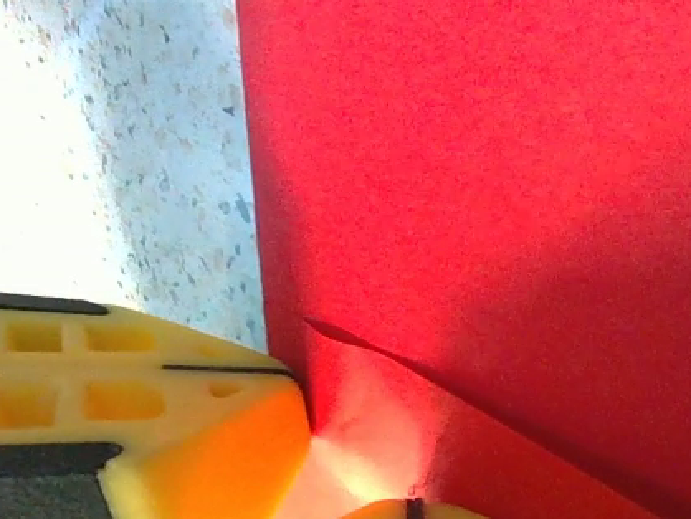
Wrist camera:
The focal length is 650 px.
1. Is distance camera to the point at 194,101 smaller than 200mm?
Yes
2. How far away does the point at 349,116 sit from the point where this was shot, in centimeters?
8.7cm or so.
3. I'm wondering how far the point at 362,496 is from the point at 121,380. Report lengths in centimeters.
Just about 4.1cm.
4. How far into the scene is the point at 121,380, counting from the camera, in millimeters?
Its depth is about 94mm.
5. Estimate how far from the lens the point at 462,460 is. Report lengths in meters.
Estimated at 0.083m.
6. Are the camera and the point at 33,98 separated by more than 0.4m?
No
